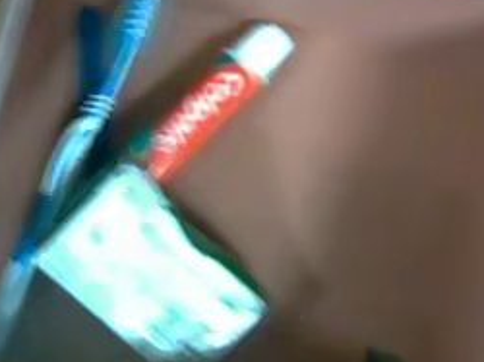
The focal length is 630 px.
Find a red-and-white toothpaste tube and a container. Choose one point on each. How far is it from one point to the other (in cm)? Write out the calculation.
Red-and-white toothpaste tube: at (165, 148), depth ~ 28.1 cm
Container: at (384, 184), depth ~ 28.3 cm
Difference in the image plane ~ 10.0 cm
Depth difference = 28.3 - 28.1 = 0.2 cm
Total distance = sqrt(difference in the image plane**2 + depth difference**2) = sqrt(10.0**2 + 0.2**2) = 10.0 cm
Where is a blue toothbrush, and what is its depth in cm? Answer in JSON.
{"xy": [140, 2], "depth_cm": 29.4}
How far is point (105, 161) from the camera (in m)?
0.300
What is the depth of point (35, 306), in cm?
30.2
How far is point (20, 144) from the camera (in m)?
0.259
